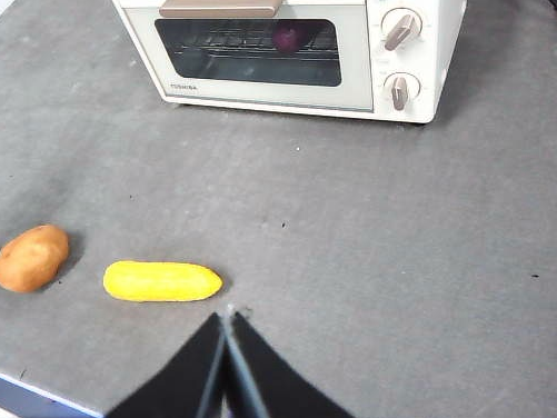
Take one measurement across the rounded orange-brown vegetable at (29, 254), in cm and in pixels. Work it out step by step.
Actual span ≈ 6.5 cm
Endpoints: (18, 235), (45, 282)
Span in pixels = √((45 - 18)² + (282 - 235)²) = 54 px
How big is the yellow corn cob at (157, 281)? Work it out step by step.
Actual span ≈ 13.0 cm
Endpoints: (103, 281), (221, 281)
Span in pixels = 221 - 103 = 118 px
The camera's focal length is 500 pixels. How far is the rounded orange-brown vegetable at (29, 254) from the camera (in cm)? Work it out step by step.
Depth = focal length × actual span / span in pixels = 500 × 6.5 / 54 = 60.2 cm
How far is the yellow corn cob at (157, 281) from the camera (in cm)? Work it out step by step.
Depth = focal length × actual span / span in pixels = 500 × 13.0 / 118 = 55.1 cm
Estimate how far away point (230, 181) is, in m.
0.63
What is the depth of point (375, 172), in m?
0.57
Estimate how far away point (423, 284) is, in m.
0.49
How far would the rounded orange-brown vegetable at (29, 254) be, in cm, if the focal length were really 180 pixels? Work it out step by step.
Depth = focal length × actual span / span in pixels = 180 × 6.5 / 54 = 21.7 cm
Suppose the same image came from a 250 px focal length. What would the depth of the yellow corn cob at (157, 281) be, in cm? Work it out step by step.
Depth = focal length × actual span / span in pixels = 250 × 13.0 / 118 = 27.5 cm
